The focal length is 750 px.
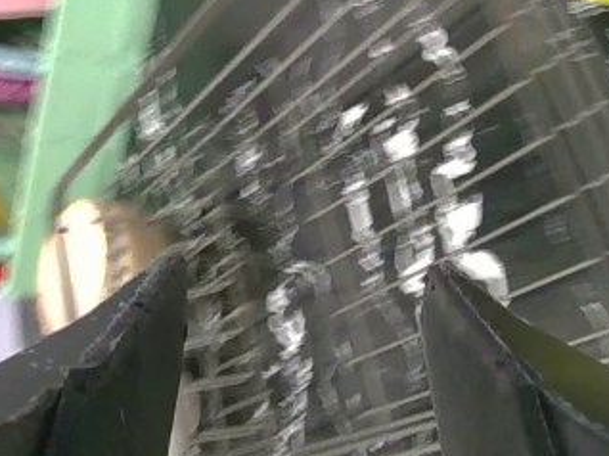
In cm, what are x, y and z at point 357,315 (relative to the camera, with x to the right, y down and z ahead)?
(3.3, 5.4, 47.9)

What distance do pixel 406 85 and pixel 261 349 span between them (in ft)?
0.753

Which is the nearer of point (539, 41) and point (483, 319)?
point (483, 319)

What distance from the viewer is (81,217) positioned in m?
0.602

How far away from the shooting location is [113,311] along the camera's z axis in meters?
0.111

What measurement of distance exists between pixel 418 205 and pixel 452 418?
325 millimetres

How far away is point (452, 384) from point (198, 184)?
51.9 centimetres

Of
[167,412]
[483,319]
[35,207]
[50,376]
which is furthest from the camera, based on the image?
[35,207]

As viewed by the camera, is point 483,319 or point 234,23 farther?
point 234,23

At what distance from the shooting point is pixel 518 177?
1.258ft

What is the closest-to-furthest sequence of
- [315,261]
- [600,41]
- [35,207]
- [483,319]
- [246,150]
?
1. [483,319]
2. [600,41]
3. [315,261]
4. [246,150]
5. [35,207]

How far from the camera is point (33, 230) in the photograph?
70.1 cm

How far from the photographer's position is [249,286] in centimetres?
56.8

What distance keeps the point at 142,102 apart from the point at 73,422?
0.628m

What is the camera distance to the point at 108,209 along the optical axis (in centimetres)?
58.9

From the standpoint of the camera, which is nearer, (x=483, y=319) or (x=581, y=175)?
(x=483, y=319)

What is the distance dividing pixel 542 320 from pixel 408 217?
102mm

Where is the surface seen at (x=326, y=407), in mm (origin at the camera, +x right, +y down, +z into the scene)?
(14, 118, 505)

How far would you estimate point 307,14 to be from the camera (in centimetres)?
50.7

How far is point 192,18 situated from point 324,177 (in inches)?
8.51

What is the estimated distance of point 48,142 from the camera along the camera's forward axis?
670 millimetres

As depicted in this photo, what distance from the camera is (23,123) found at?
70.1cm

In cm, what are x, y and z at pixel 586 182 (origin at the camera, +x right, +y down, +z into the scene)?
(13.4, -2.2, 35.4)
